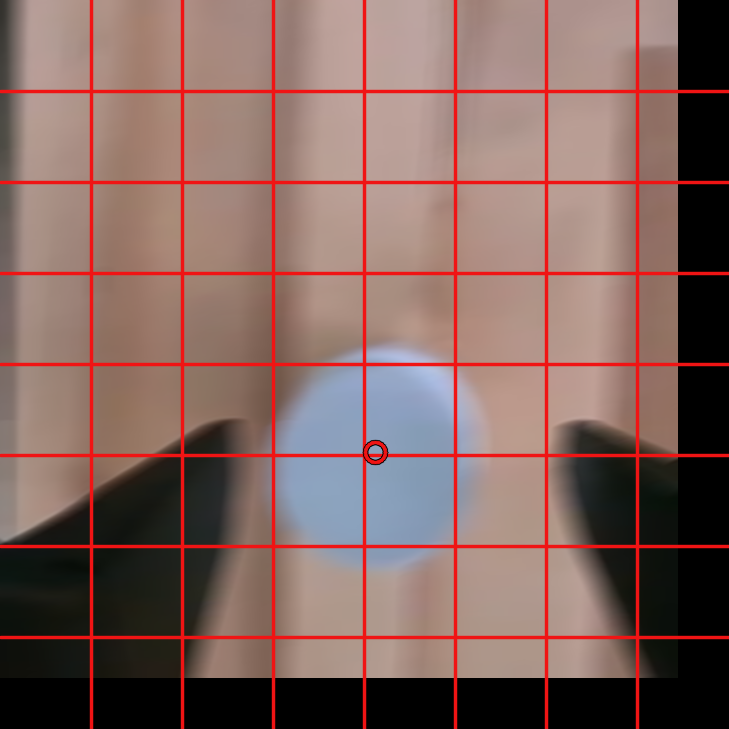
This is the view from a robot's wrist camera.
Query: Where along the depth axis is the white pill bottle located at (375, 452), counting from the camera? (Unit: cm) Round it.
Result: Depth: 11 cm.
